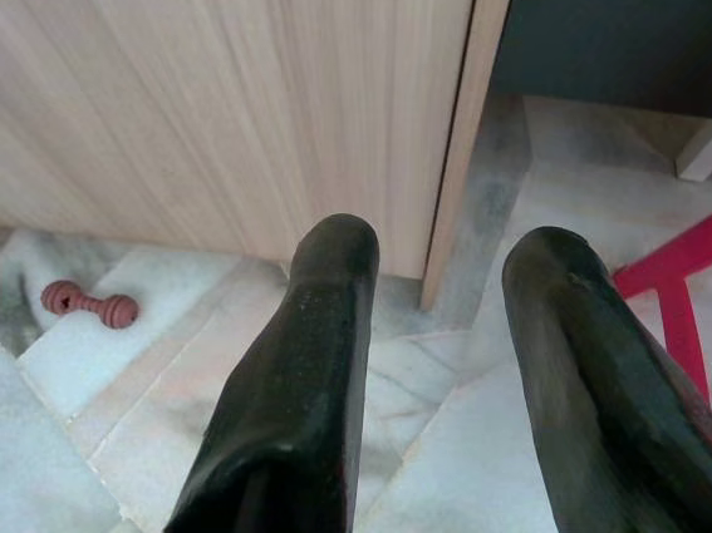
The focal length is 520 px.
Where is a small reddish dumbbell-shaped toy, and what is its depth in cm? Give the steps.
Position in the image: (63, 297)
Edges: (42, 292), (137, 316)
Size in the image = √((137 - 42)² + (316 - 292)²) = 98 px
True size ≈ 11.0 cm
Distance = focal length · true size / size in the image = 520 · 11.0 / 98 = 58.4 cm
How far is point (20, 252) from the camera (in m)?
0.65
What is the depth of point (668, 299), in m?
0.54
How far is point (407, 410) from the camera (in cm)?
57.4
